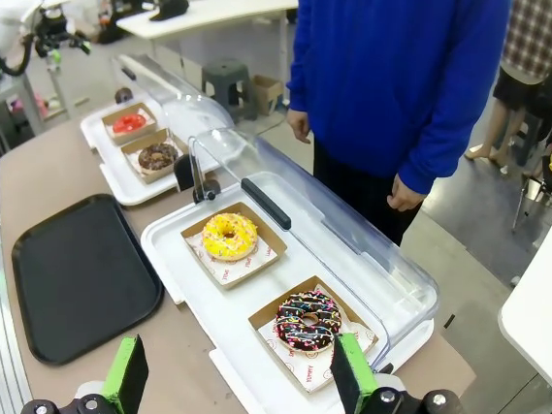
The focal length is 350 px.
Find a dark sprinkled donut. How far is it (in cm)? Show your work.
Position in the image: (311, 304)
Opposite edges: (276, 320), (340, 320)
Size in the image = 340 - 276 = 64 px
Physical size ~ 9.2 cm
Distance = focal length * physical size / size in the image = 350 * 9.2 / 64 = 50.3 cm
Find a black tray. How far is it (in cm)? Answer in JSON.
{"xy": [87, 282], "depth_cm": 57.7}
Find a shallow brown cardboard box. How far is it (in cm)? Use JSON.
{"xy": [238, 207], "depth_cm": 65.0}
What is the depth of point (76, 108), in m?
3.003
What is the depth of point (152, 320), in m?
0.526
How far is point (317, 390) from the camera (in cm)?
43.1
